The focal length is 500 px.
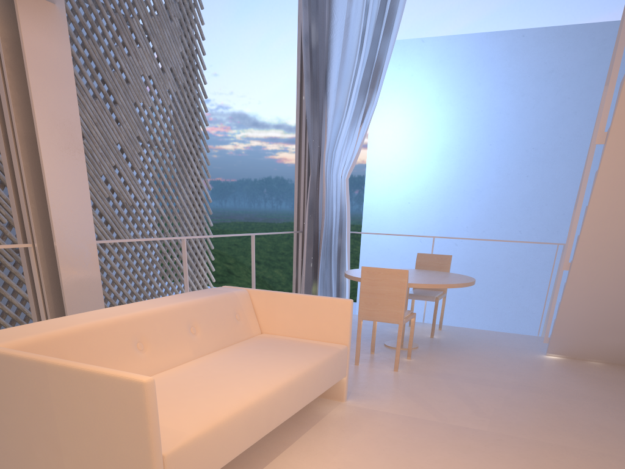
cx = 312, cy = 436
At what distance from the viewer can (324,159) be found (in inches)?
112

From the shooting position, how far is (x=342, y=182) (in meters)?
2.85

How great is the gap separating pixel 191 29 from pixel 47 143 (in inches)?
162

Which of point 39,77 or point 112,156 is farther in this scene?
point 112,156

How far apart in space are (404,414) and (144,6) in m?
4.15

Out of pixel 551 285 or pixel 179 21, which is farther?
pixel 551 285

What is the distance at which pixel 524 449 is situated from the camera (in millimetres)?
1451

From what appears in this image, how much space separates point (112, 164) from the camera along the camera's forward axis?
3.75 meters

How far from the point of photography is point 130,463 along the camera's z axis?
0.89 metres

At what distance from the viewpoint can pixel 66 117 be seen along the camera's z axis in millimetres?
1391

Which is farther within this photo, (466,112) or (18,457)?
(466,112)

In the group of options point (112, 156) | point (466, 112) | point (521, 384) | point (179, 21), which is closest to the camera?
point (521, 384)

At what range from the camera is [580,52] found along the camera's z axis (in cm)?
690

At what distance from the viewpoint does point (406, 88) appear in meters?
7.91

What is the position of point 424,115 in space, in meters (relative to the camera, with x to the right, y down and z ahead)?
(1.77, -5.07, 7.93)

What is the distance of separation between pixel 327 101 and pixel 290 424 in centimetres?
216

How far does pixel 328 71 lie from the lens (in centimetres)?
269

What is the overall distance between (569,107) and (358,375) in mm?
7621

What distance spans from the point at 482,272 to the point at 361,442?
7.95 m

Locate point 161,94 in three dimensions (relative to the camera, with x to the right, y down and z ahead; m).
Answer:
(-1.25, -2.82, 4.15)

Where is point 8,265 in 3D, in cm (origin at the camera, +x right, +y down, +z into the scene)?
(-185, -104, 305)

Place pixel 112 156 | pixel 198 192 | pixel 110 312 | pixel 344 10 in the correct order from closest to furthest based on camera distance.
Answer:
pixel 110 312, pixel 344 10, pixel 112 156, pixel 198 192

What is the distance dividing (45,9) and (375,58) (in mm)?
1856
